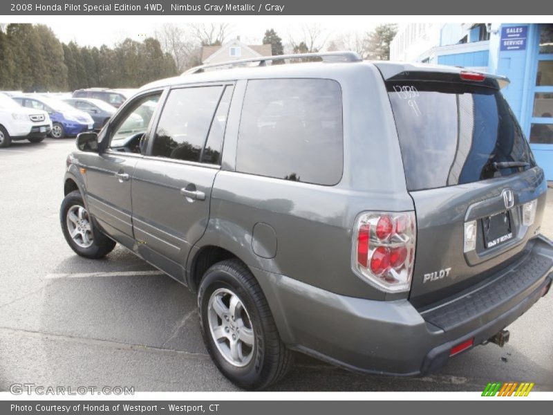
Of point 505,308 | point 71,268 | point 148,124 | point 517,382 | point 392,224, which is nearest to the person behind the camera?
point 392,224

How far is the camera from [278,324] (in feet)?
7.85

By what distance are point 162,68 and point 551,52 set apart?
4203 cm

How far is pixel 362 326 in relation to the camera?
6.73 feet

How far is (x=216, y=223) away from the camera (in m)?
2.71

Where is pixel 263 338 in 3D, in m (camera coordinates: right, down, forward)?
(-0.08, 0.74, 2.48)

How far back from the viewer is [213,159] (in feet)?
9.47

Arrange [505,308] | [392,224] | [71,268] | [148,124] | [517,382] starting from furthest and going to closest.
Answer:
[71,268] → [148,124] → [517,382] → [505,308] → [392,224]

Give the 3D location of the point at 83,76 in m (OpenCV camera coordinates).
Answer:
(-17.74, -12.03, 40.22)

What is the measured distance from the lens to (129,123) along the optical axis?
472 cm

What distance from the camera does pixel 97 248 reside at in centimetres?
485

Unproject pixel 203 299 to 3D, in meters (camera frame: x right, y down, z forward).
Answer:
(-0.48, 0.61, 2.91)

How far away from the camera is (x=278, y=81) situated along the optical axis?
2.57m

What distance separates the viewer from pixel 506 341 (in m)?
2.53

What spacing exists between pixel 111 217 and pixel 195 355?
164cm

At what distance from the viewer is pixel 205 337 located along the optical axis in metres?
2.97

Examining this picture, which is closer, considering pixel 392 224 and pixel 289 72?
pixel 392 224

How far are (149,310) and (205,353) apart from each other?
0.86 m

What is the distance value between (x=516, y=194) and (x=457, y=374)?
1.26 meters

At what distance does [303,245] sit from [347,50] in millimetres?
1129

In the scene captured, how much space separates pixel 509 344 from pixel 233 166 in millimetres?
2437

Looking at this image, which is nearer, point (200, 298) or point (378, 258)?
point (378, 258)

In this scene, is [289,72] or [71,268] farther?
[71,268]
